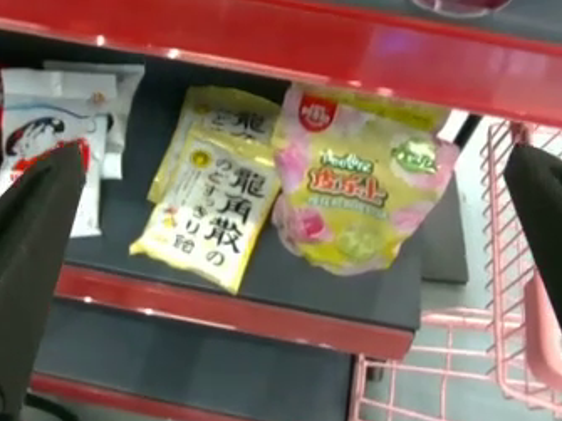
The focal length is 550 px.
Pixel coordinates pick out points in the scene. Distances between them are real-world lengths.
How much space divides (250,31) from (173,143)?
0.43m

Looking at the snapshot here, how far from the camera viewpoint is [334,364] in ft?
3.26

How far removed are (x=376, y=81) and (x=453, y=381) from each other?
0.94 meters

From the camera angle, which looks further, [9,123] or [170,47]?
[9,123]

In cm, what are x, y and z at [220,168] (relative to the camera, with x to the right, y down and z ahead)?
(-7.5, -5.1, 66.3)

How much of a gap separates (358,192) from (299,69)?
0.28 metres

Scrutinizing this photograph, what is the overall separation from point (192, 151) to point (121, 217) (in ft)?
0.38

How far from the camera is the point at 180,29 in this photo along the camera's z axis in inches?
10.68

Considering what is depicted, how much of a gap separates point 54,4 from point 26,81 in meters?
0.44

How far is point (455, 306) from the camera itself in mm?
1178

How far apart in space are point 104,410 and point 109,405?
0.132 ft

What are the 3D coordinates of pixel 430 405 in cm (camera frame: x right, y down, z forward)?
(27.3, 36.1, 105.9)

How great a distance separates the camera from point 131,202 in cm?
65.3

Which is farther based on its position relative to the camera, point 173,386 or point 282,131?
point 173,386

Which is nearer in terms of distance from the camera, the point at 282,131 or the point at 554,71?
the point at 554,71

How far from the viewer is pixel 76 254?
0.62 meters

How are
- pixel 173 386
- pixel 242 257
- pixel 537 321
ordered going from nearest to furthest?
1. pixel 537 321
2. pixel 242 257
3. pixel 173 386

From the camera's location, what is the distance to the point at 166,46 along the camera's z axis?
0.904 ft

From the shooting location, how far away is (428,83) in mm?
279

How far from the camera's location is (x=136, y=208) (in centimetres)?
65.0

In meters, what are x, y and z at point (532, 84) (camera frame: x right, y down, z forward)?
(0.123, -0.062, 0.276)

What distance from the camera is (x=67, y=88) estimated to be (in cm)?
66.4

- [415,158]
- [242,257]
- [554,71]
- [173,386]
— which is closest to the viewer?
[554,71]
